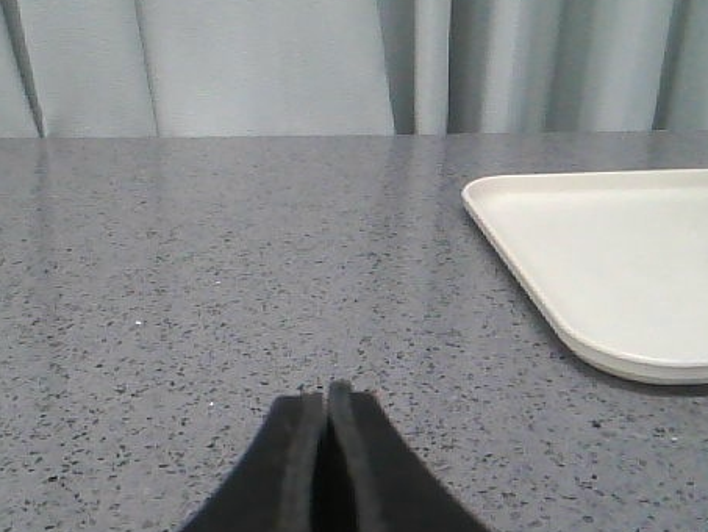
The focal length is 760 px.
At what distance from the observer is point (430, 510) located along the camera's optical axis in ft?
0.27

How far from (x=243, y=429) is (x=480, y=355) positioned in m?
0.10

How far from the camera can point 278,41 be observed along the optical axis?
578 millimetres

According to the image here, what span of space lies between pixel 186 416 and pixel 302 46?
38.9cm

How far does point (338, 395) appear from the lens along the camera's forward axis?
118 millimetres

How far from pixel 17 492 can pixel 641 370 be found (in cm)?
20.8

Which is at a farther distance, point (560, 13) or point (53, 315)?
point (560, 13)

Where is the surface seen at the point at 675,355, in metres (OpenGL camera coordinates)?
(0.123, -0.034, -0.301)

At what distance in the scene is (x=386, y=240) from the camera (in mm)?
409

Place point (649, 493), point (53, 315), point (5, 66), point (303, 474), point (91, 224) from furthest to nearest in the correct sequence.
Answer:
point (5, 66) → point (91, 224) → point (53, 315) → point (649, 493) → point (303, 474)

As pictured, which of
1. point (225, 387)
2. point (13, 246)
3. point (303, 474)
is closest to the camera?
point (303, 474)

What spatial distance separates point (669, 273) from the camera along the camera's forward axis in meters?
0.37

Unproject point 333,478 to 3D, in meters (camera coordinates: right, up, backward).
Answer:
(-0.003, -0.029, -0.104)

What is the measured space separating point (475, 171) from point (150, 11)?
0.864ft

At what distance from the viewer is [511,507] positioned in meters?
0.22

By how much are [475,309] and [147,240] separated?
179 mm

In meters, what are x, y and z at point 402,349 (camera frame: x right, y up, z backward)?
(0.019, -0.033, -0.303)

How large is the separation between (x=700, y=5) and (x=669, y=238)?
1.011 ft

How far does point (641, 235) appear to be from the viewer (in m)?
0.41

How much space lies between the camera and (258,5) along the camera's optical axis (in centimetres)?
56.5

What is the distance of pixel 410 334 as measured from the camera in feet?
1.03

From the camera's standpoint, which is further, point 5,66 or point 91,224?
point 5,66

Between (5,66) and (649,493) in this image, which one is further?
(5,66)
